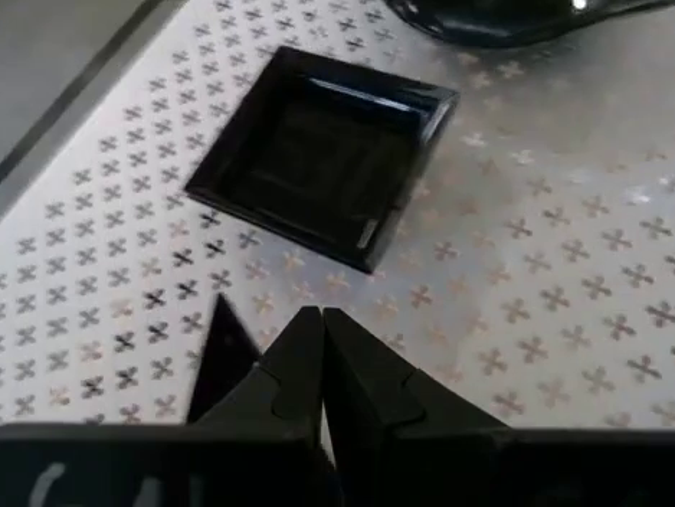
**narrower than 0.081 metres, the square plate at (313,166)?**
yes

